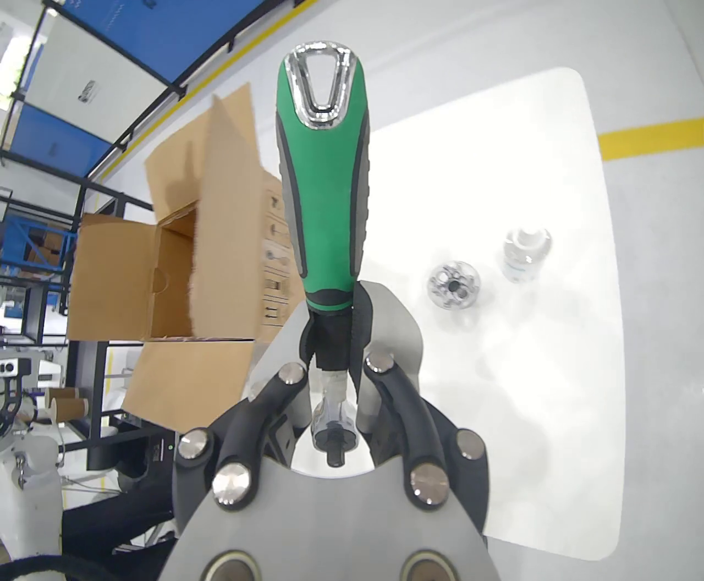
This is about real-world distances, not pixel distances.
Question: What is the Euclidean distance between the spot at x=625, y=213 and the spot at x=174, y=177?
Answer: about 114.6 centimeters

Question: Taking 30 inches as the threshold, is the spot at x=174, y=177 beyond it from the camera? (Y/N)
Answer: N

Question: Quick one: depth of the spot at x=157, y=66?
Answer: about 211.0 centimeters

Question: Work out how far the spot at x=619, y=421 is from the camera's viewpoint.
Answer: about 24.9 centimeters

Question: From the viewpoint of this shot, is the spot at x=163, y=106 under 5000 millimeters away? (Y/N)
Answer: Y

